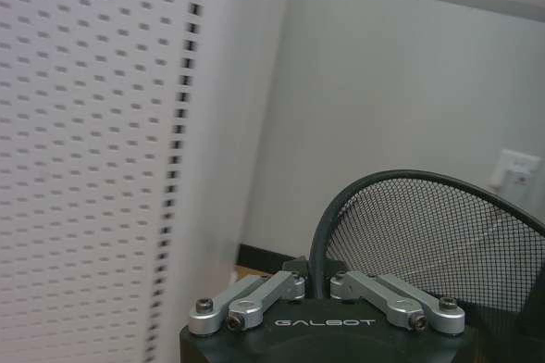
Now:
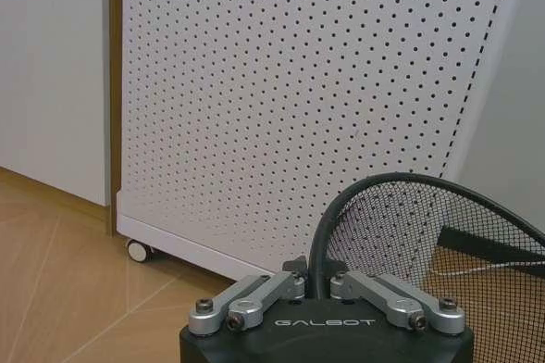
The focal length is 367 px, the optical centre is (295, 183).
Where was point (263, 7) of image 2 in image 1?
out of view
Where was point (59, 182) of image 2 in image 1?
out of view
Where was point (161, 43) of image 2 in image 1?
out of view
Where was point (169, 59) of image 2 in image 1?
out of view
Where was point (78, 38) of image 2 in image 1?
out of view
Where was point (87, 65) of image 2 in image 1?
out of view
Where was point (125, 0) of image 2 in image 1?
out of view
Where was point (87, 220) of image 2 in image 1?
out of view
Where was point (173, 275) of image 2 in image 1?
out of view
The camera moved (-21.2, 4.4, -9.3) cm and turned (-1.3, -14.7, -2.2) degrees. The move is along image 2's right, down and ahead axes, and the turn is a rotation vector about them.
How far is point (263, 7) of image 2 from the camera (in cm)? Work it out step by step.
In image 1: out of view, so can't triangulate
Depth: about 48.5 cm
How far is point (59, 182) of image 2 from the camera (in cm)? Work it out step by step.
In image 1: out of view, so can't triangulate
Depth: about 78.0 cm
